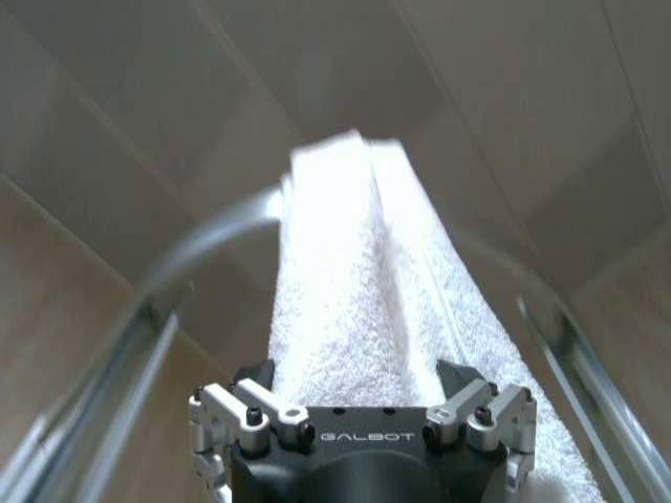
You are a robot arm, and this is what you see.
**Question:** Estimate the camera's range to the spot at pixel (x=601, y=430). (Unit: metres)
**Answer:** Its depth is about 0.399m.

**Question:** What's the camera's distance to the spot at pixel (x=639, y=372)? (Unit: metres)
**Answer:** Around 0.776m.

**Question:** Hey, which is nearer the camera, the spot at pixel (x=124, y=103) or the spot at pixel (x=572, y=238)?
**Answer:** The spot at pixel (x=124, y=103), it seems.

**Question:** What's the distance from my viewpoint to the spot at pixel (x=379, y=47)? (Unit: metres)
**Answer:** Maybe 0.703m.

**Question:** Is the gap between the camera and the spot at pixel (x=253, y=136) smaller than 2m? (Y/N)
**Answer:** Y

